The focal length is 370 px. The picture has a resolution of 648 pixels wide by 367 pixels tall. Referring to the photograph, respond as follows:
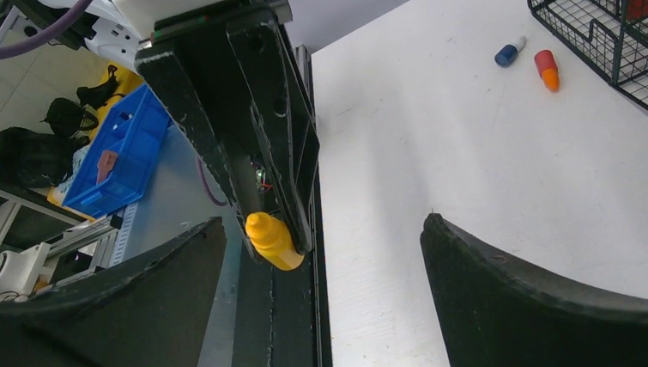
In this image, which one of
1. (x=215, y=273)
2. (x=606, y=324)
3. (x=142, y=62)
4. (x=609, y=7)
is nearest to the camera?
(x=606, y=324)

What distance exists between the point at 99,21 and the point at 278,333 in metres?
0.442

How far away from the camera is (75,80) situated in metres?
2.777

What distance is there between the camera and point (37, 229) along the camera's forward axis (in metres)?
2.478

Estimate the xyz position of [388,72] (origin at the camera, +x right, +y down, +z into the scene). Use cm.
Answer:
(10.9, -18.8, 62.4)

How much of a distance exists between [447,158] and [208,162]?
0.359 meters

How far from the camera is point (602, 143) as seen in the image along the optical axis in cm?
39.0

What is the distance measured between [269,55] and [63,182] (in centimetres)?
266.7

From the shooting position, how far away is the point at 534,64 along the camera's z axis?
48.3 cm

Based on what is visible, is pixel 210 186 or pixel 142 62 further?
pixel 210 186

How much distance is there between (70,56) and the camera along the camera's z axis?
2.793 meters

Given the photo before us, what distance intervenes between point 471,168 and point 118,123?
98.0 centimetres

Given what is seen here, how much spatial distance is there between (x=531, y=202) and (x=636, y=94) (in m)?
0.163

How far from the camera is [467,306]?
102 mm

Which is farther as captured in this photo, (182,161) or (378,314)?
(182,161)

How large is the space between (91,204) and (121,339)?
0.927 m

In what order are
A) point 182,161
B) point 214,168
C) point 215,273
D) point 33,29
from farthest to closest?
point 182,161 → point 33,29 → point 214,168 → point 215,273

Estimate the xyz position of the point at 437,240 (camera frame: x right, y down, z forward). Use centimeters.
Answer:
(3.9, 2.0, 12.8)

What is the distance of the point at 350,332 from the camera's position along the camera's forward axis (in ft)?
1.430

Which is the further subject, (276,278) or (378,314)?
(276,278)

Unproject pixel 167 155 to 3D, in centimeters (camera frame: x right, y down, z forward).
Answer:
(-37.6, -6.9, 89.2)

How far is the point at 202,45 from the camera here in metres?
0.174

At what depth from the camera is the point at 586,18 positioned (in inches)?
18.60
